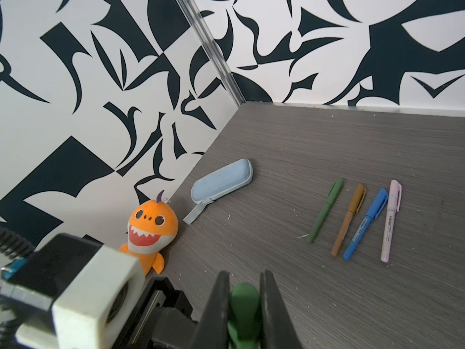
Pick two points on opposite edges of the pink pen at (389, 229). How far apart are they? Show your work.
Real span ≈ 13.5 cm
Edges: (384, 262), (397, 181)
Apparent span = √((397 − 384)² + (262 − 181)²) = 82 px
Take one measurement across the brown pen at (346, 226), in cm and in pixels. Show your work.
Real span ≈ 13.5 cm
Edges: (334, 256), (363, 186)
Apparent span = √((363 − 334)² + (256 − 186)²) = 76 px
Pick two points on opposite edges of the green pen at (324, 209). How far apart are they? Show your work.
Real span ≈ 14.1 cm
Edges: (309, 242), (341, 177)
Apparent span = √((341 − 309)² + (242 − 177)²) = 72 px
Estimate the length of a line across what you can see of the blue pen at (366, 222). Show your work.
Real span ≈ 13.7 cm
Edges: (345, 259), (386, 191)
Apparent span = √((386 − 345)² + (259 − 191)²) = 79 px
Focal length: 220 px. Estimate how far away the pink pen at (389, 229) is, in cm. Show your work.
Distance = focal length × real span ÷ apparent span = 220 × 13.5 ÷ 82 = 36.2 cm
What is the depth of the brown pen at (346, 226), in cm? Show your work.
Distance = focal length × real span ÷ apparent span = 220 × 13.5 ÷ 76 = 39.1 cm
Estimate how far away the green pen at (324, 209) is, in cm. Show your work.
Distance = focal length × real span ÷ apparent span = 220 × 14.1 ÷ 72 = 43.1 cm
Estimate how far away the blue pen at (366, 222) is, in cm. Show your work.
Distance = focal length × real span ÷ apparent span = 220 × 13.7 ÷ 79 = 38.2 cm
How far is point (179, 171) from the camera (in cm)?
77.4
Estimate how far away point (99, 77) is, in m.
0.56
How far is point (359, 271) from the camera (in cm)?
35.5
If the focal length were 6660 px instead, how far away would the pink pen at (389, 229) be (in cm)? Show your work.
Distance = focal length × real span ÷ apparent span = 6660 × 13.5 ÷ 82 = 1096.5 cm
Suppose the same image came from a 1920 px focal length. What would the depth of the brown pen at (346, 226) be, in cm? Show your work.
Distance = focal length × real span ÷ apparent span = 1920 × 13.5 ÷ 76 = 341.1 cm
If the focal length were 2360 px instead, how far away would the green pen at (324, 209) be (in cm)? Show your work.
Distance = focal length × real span ÷ apparent span = 2360 × 14.1 ÷ 72 = 462.2 cm
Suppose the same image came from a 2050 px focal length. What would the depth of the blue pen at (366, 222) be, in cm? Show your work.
Distance = focal length × real span ÷ apparent span = 2050 × 13.7 ÷ 79 = 355.5 cm
